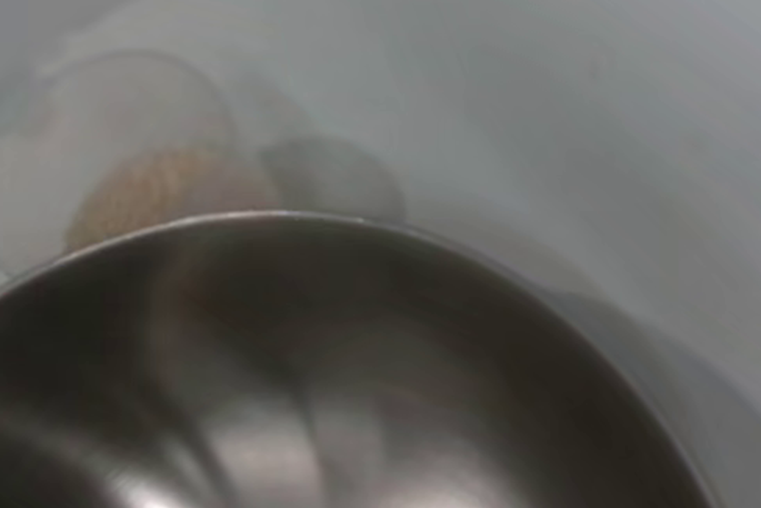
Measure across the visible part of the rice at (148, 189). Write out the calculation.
Real size ≈ 4.7 cm
Opposite edges: (76, 214), (220, 166)
Size in the image = √((220 − 76)² + (214 − 166)²) = 152 px
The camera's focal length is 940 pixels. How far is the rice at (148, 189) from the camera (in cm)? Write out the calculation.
Depth = focal length × real size / size in the image = 940 × 4.7 / 152 = 29.1 cm
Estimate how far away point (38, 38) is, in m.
0.329
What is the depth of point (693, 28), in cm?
29.9
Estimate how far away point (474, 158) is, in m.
0.293
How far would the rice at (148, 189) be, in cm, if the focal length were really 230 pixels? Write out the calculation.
Depth = focal length × real size / size in the image = 230 × 4.7 / 152 = 7.1 cm
